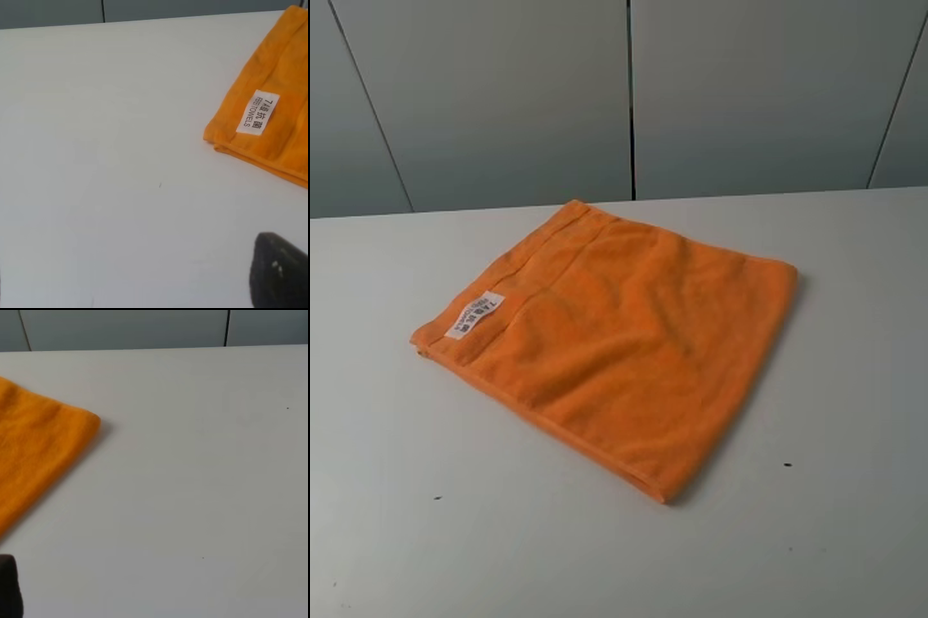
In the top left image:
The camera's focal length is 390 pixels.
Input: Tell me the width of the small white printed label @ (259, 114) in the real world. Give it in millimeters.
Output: around 31 mm
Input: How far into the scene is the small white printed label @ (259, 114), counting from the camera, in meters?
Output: around 0.507 m
